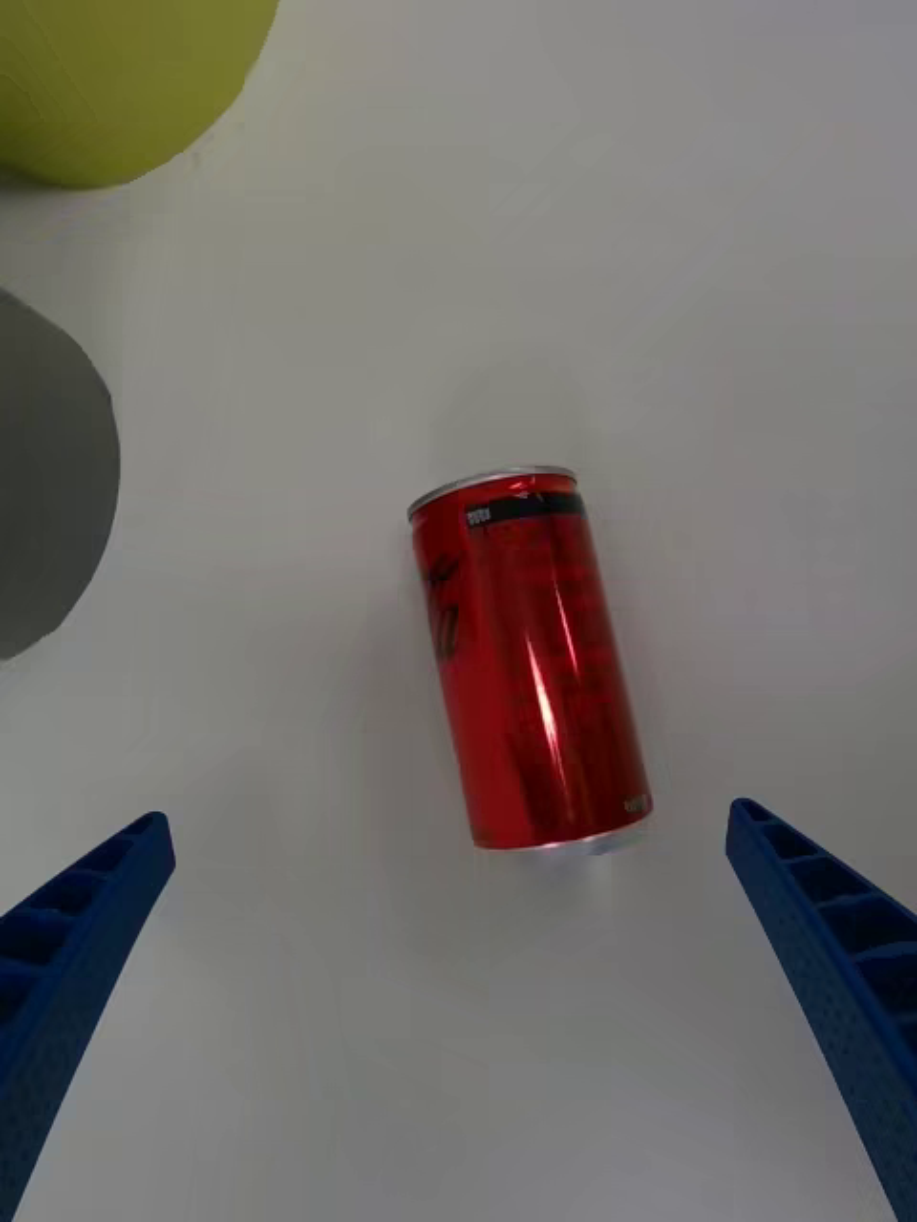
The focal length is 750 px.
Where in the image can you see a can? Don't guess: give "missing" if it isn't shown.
<533, 659>
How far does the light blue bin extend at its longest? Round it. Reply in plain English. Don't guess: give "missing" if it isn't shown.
missing
